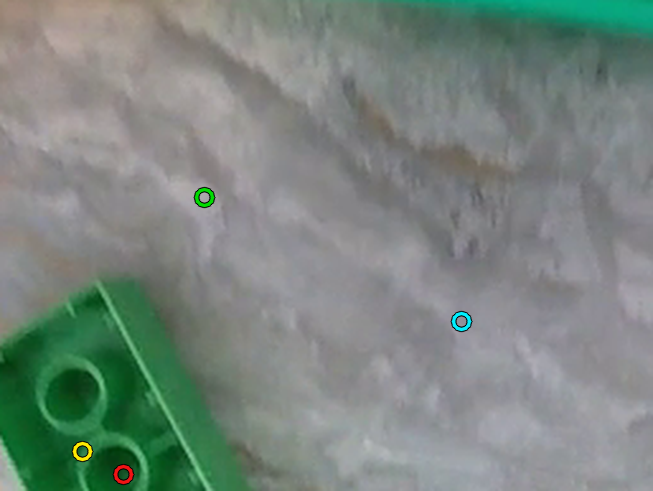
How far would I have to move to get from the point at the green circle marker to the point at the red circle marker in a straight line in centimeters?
5.6
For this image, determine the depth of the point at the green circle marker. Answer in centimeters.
20.7
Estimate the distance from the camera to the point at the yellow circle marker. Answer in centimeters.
19.6
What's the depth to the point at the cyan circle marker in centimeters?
19.9
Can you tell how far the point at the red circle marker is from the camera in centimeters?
19.4
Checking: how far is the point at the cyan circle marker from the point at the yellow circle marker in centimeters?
7.7
